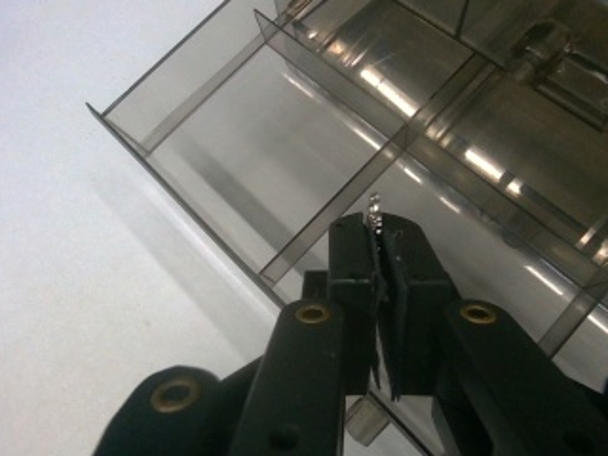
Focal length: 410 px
Give the depth of the spot at (455, 304) relative to the camera. I need it in millimeters.
=> 72 millimetres
dist the spot at (515, 59) to the spot at (124, 306) in millimeters?
=> 162 millimetres
How far from the spot at (31, 350) is the spot at (418, 377) in millimeters?
=> 161 millimetres
How much distance separates the camera from the spot at (418, 377) in millimeters?
=> 79 millimetres
What's the camera's distance to the spot at (124, 306) in millimeters?
=> 172 millimetres
How much distance separates the camera from the spot at (531, 73) in millimeters?
=> 89 millimetres
